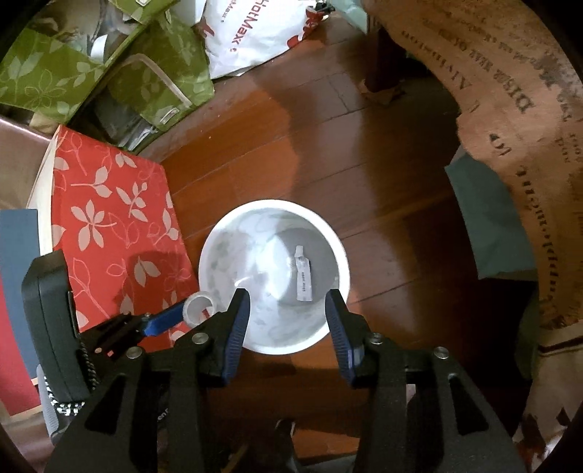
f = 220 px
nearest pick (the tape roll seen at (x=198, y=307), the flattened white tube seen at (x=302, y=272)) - the tape roll
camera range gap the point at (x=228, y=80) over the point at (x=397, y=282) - 10.8cm
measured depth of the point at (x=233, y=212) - 26.2cm
